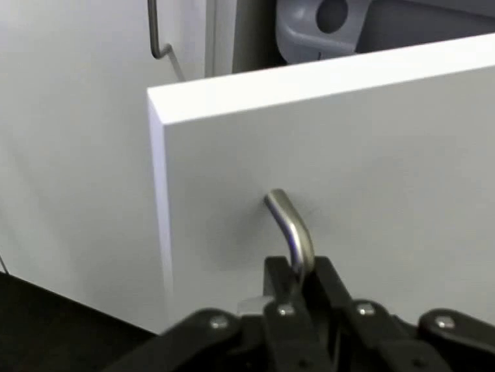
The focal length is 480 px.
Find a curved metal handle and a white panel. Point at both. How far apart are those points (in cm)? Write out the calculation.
Curved metal handle: pixel (289, 222), depth ≈ 14.5 cm
White panel: pixel (374, 182), depth ≈ 16.0 cm
Gap across the image ≈ 3.4 cm
Depth gap = 16.0 − 14.5 = 1.5 cm
Total distance = √(gap across the image² + depth gap²) = √(3.4² + 1.5²) = 3.7 cm
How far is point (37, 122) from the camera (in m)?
0.626
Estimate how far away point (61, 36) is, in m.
0.507
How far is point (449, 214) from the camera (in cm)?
18.3
